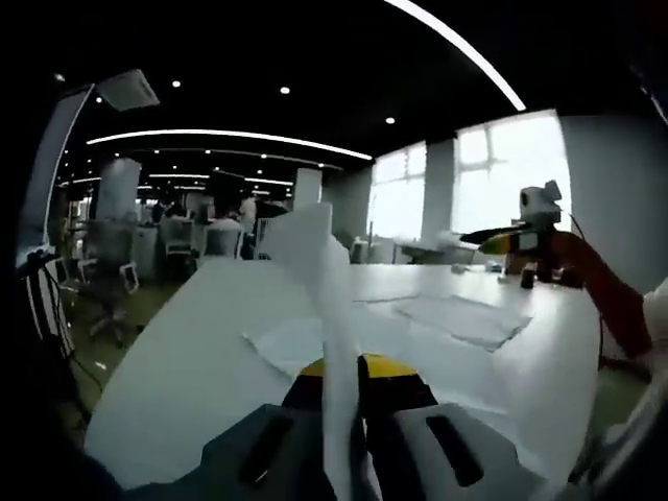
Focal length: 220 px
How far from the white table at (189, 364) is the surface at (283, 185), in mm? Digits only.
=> 6266
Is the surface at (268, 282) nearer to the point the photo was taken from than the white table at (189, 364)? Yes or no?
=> no
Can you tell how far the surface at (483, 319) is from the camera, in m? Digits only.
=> 0.465
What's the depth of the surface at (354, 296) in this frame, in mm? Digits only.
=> 609
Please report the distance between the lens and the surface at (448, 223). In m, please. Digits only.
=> 2.995
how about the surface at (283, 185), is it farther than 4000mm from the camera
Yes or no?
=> yes
